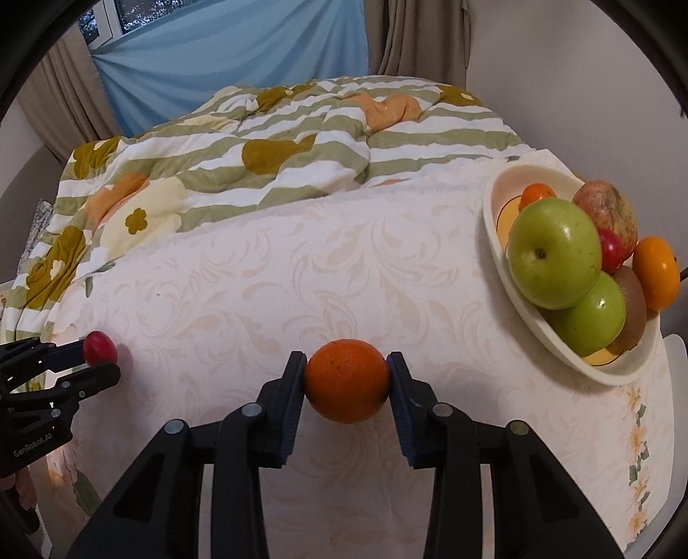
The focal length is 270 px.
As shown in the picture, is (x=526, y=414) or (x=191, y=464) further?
(x=526, y=414)

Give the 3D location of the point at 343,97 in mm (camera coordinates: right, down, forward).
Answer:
(-3, -604, 645)

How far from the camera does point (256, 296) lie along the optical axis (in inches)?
6.63

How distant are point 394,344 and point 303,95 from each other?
899 mm

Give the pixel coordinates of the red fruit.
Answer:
[100,347]

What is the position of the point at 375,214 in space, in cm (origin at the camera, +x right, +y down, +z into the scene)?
(2.3, -6.1, 19.5)

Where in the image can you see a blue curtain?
(232, 47)

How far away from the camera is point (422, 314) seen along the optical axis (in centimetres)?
15.5

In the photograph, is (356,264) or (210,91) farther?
(210,91)

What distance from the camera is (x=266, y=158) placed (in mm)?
499

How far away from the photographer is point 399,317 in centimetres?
15.5

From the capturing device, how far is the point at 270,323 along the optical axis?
6.26 inches

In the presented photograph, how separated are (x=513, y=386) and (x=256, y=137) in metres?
0.78

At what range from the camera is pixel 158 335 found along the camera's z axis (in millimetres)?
160

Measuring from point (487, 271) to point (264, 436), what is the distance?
0.550 ft

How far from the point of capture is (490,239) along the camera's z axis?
13.7cm

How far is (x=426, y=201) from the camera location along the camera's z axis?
199 mm

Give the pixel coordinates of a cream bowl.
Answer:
(491,222)

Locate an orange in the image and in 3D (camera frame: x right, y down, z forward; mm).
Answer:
[347, 381], at (1, 33, 97)

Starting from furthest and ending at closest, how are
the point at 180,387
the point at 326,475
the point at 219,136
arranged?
the point at 219,136, the point at 180,387, the point at 326,475

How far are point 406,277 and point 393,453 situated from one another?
0.11 meters
